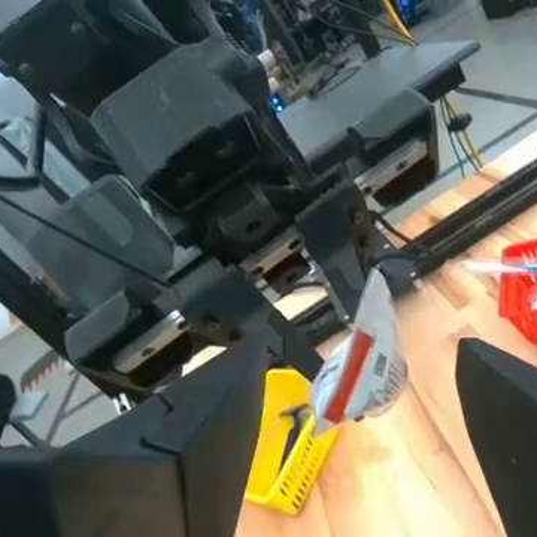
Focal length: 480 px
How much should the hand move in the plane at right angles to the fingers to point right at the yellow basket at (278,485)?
Left 2.2 in / down 11.7 in.
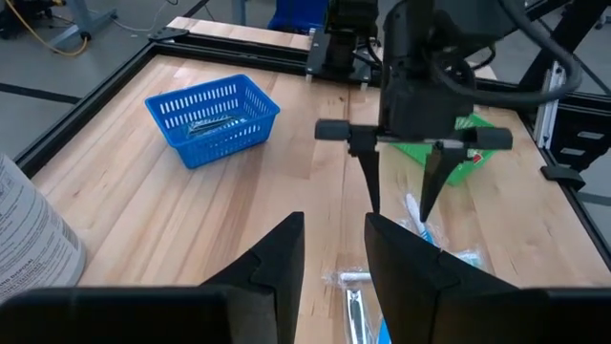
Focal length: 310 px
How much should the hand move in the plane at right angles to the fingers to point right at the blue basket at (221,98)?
Left 5.8 in / up 0.1 in.
